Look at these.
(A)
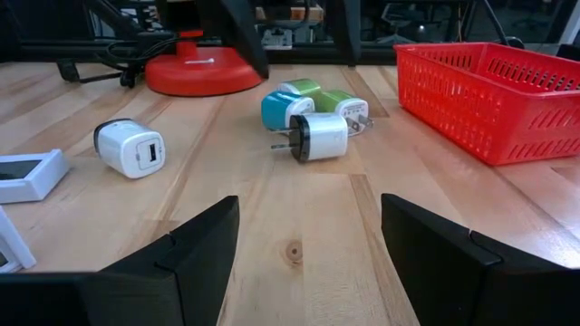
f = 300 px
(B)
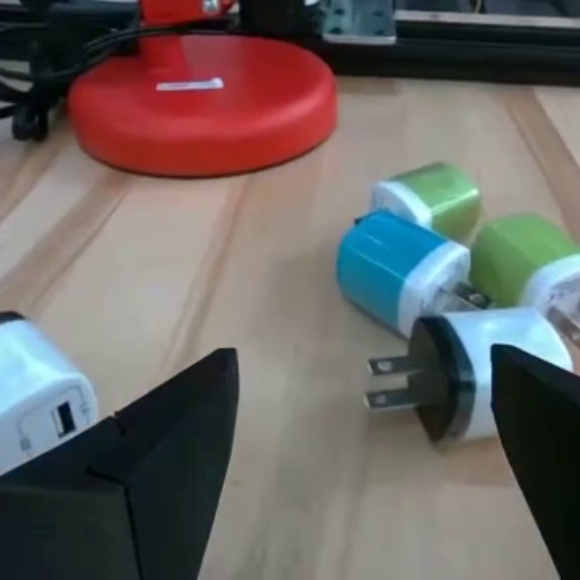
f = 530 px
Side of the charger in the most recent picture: left.
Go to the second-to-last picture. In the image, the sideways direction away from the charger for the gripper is right.
